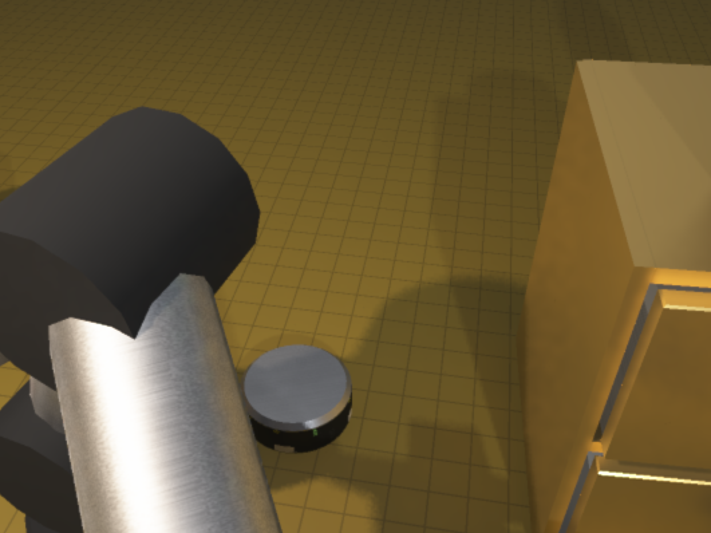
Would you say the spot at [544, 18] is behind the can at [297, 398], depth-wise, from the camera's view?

Yep.

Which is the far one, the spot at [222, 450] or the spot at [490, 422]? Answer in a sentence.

Between the spot at [222, 450] and the spot at [490, 422], the object deeper in the scene is the spot at [490, 422].

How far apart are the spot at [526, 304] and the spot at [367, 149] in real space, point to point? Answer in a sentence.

The actual distance between the spot at [526, 304] and the spot at [367, 149] is close to 354 millimetres.

